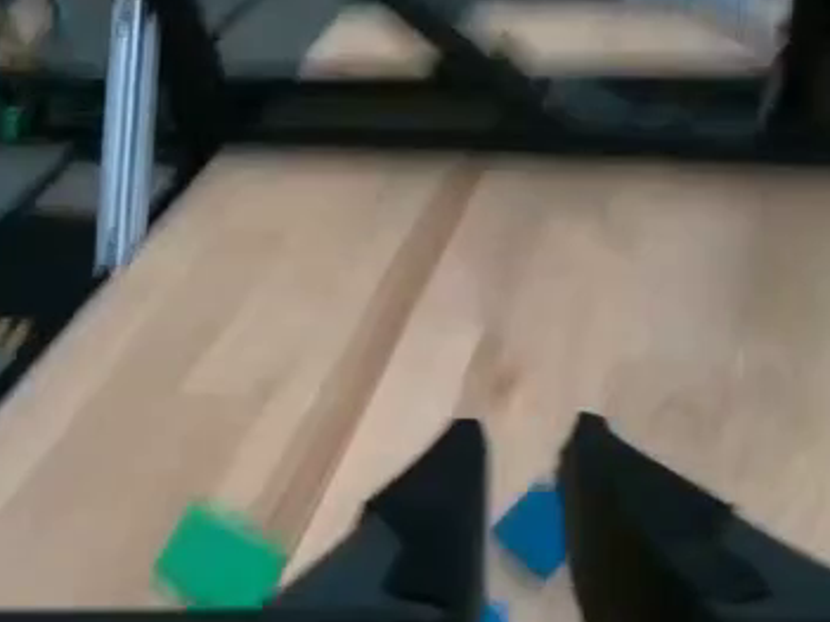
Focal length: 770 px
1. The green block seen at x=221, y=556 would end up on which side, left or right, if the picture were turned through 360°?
left
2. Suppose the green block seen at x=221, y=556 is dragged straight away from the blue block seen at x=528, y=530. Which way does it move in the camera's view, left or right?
left
